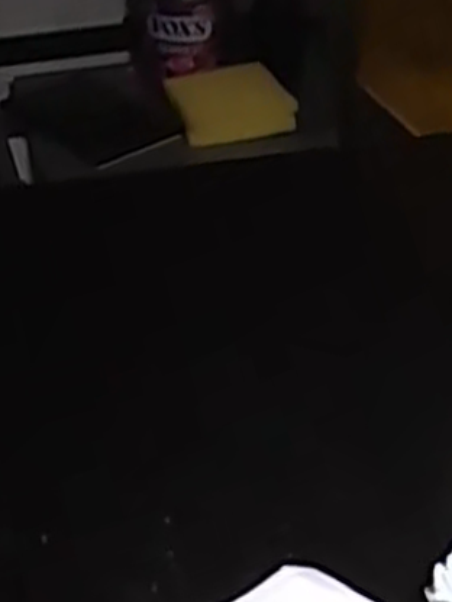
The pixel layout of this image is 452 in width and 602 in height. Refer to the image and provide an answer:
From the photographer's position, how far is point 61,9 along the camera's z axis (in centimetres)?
121.4

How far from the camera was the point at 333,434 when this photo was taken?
78.3 centimetres

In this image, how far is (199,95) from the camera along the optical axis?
984mm

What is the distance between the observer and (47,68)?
114.6cm

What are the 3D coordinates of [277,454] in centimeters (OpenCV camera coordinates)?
(3.8, 11.3, 76.7)

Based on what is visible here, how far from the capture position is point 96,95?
3.581 ft

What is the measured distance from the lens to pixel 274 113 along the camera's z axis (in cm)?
95.3

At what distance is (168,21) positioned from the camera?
39.06 inches

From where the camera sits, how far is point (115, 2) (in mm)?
1220

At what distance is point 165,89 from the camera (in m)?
0.998
